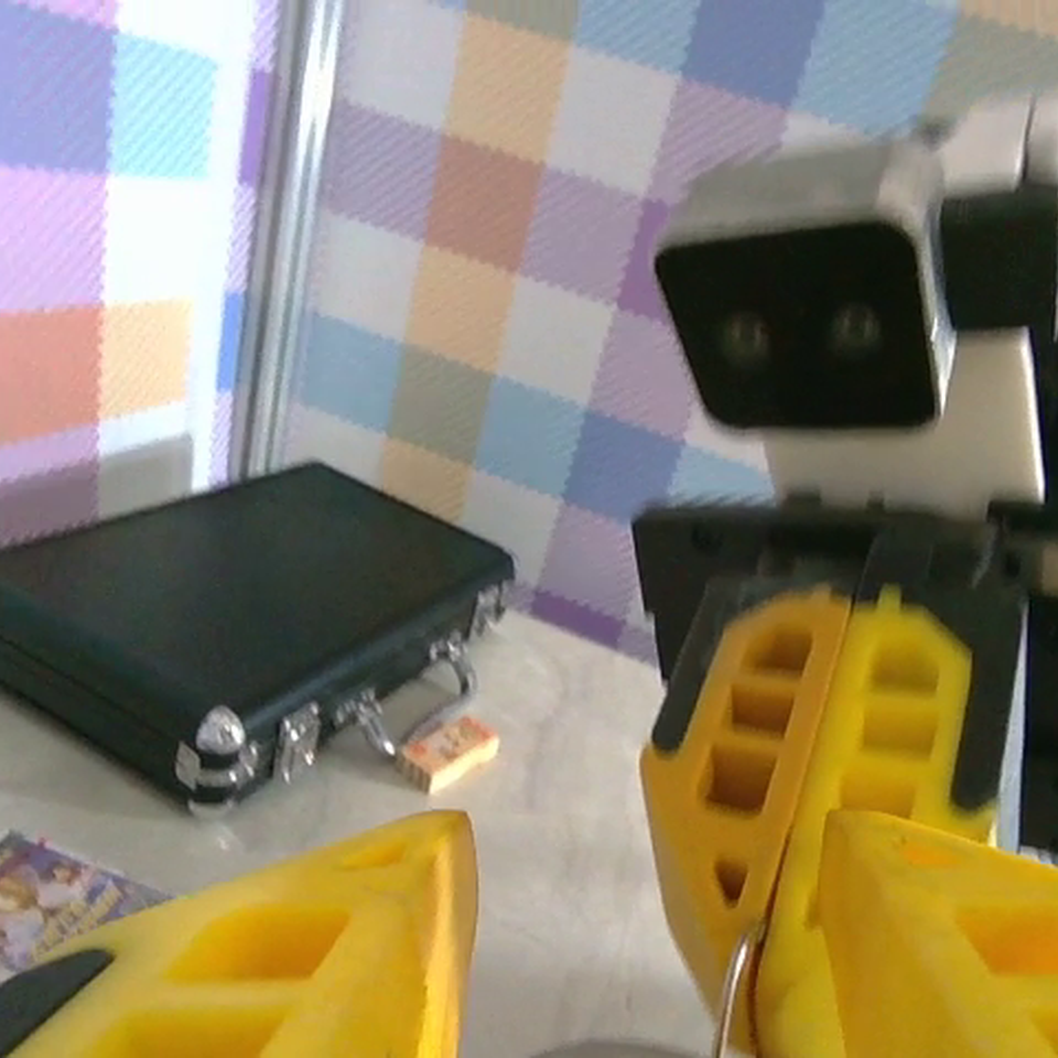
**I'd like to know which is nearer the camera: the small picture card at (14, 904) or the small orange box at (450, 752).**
the small picture card

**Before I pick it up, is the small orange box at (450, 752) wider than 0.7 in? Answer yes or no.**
yes

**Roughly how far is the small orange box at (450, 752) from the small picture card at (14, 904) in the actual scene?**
roughly 0.220 m

